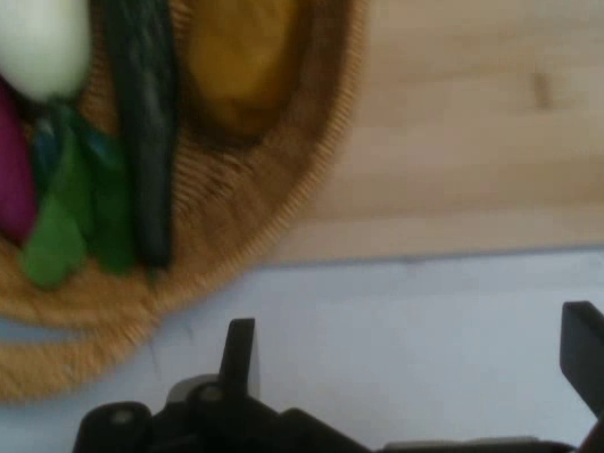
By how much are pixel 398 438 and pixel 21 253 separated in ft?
0.720

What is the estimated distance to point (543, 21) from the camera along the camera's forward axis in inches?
14.54

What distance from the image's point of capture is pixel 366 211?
366mm

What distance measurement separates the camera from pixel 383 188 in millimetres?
367

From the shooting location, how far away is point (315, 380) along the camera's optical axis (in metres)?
0.361

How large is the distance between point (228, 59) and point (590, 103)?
7.39 inches

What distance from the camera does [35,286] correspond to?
0.353 m

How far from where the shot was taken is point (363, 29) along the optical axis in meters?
0.315

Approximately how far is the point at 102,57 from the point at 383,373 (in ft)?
0.759

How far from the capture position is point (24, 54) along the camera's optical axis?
1.112ft

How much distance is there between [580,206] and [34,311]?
0.279 metres

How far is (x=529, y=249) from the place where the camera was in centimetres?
35.7

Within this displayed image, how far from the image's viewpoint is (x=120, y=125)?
0.360 metres

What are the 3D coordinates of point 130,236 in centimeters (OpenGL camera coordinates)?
(-8.9, -0.5, -35.6)

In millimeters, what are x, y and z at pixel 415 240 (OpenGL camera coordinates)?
(59, -7, -362)

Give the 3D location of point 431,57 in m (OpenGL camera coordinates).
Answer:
(0.070, 0.091, -0.372)

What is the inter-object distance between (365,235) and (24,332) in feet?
0.630
